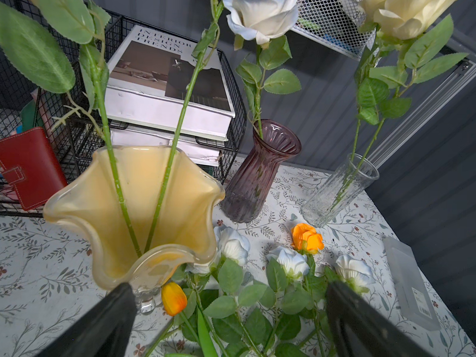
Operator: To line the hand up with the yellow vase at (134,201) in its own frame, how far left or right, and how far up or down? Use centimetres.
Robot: You'd move 11.5 centimeters to the left and 4.6 centimeters down.
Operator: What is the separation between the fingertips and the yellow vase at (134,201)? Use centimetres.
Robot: The gap is 19.1 centimeters.
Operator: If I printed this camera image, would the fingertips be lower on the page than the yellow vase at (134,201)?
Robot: Yes.
